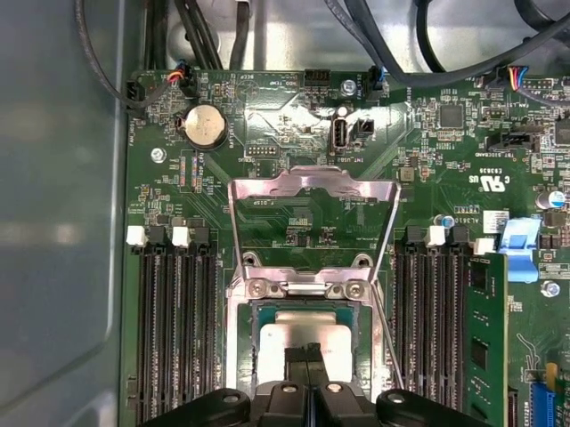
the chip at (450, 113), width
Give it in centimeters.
Somewhere near 1.1cm.
